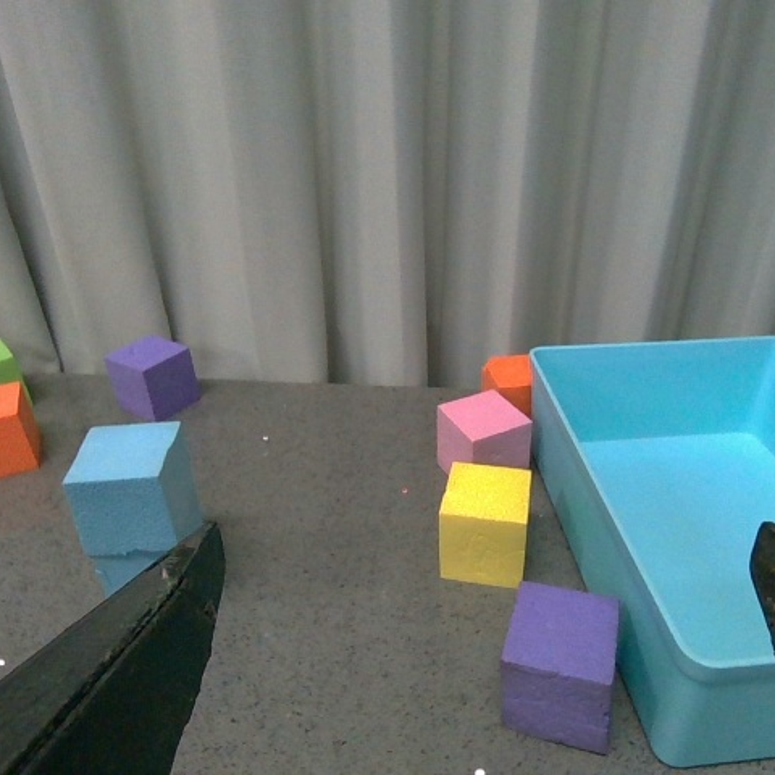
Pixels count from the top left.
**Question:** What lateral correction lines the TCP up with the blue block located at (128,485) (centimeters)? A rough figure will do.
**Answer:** left 18 cm

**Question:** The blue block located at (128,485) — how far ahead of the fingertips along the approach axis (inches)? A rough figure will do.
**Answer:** approx. 9 in

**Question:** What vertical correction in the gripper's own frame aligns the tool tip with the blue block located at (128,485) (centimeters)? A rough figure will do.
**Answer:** down 17 cm

